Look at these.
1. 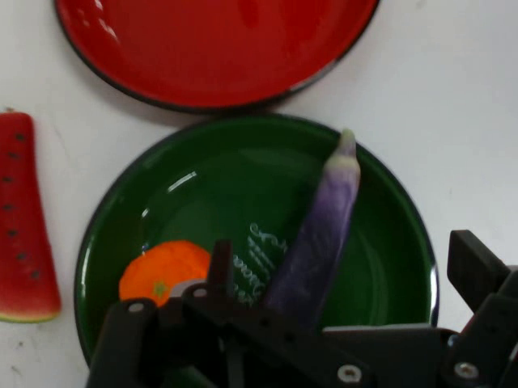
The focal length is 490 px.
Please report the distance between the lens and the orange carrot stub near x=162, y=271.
Approx. 284 millimeters
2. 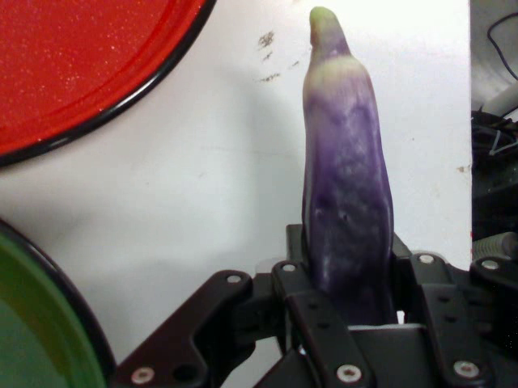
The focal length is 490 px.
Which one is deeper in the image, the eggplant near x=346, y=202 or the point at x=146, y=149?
The point at x=146, y=149
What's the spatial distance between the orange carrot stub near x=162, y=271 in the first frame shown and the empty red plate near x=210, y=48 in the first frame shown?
Approx. 169 millimeters
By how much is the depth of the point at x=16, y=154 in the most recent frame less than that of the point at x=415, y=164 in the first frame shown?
145 millimeters
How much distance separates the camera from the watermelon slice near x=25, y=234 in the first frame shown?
Approx. 322 millimeters
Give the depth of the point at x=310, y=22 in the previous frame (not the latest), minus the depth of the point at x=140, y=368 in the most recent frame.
252 millimeters
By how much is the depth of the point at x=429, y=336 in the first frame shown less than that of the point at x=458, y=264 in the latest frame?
117 millimeters
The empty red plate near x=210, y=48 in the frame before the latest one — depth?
Approx. 357 millimeters
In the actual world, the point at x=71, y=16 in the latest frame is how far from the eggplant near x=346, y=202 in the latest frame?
Approx. 155 millimeters
